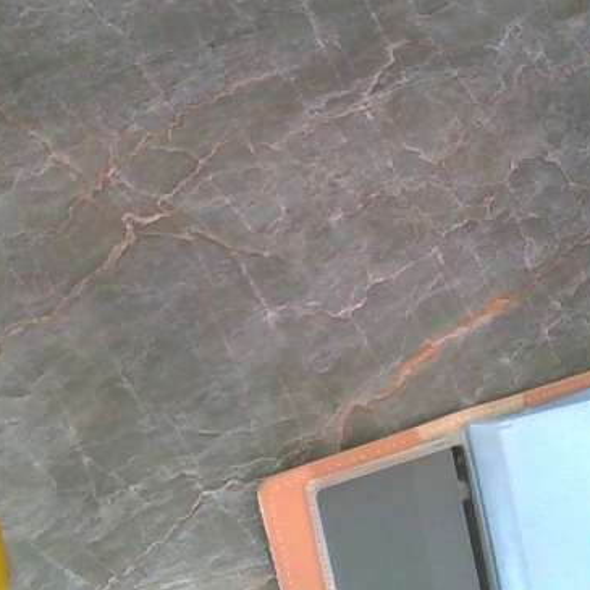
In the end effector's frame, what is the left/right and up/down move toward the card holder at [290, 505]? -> left 4 millimetres, then down 72 millimetres
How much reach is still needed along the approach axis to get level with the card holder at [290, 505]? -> around 87 millimetres
